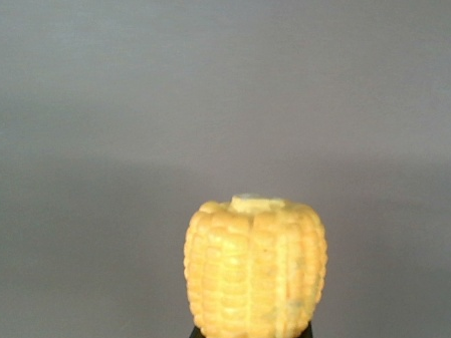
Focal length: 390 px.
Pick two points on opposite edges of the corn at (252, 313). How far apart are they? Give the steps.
True size ~ 4.1 cm
Endpoints: (192, 313), (312, 313)
Size in pixels = 312 - 192 = 120 px
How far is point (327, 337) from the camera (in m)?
0.305
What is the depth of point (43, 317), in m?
0.307
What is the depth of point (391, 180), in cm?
27.5
